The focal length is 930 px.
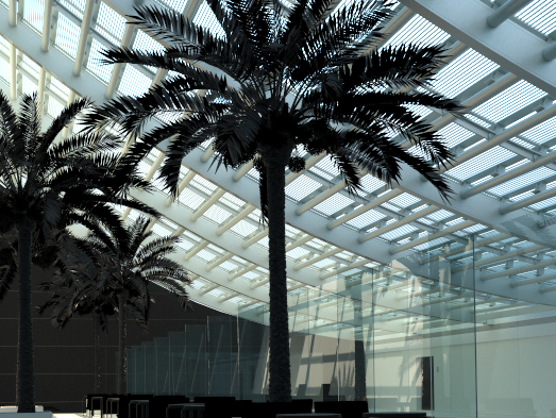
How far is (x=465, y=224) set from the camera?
846 inches

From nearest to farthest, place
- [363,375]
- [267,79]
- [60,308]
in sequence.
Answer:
[363,375], [267,79], [60,308]

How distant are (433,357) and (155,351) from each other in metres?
19.9

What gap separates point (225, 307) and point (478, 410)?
33.9 meters

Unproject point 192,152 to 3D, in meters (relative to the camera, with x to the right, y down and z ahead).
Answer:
(-2.22, -1.43, 24.73)

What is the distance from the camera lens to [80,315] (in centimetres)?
3853

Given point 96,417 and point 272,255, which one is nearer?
point 272,255

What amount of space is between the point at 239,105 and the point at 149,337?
32095 millimetres

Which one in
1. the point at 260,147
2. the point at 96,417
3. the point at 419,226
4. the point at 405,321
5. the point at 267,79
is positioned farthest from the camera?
the point at 96,417

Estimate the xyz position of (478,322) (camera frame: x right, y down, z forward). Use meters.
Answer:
(2.07, 1.17, 9.49)

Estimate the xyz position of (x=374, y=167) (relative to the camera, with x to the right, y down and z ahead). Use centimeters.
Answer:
(151, -62, 1474)

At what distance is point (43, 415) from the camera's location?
1631 cm

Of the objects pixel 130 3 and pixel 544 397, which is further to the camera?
pixel 130 3

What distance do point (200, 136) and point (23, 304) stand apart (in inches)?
216

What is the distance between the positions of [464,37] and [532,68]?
1081mm

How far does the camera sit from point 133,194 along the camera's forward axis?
30281mm

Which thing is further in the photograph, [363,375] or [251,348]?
[251,348]

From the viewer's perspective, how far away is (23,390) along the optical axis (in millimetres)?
16791

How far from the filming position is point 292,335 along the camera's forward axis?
48.8ft

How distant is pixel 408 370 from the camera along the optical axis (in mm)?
11085

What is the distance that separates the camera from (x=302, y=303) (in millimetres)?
15033

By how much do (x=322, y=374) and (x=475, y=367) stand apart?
197 inches

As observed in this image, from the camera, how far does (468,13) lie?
13.5 meters
